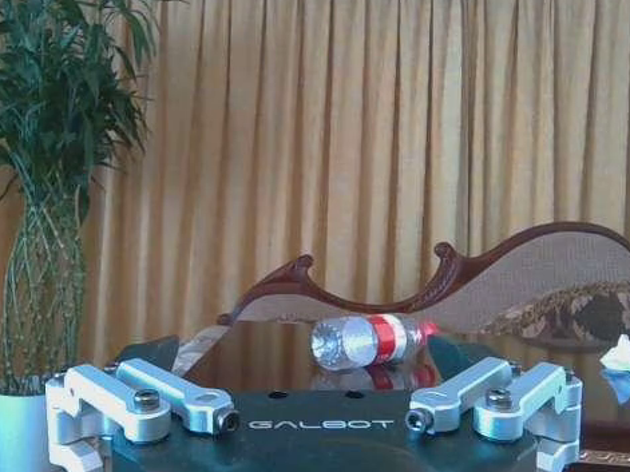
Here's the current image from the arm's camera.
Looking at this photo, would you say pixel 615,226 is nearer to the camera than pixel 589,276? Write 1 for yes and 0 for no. 0
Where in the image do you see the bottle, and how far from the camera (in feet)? 369,341, 2.2 feet
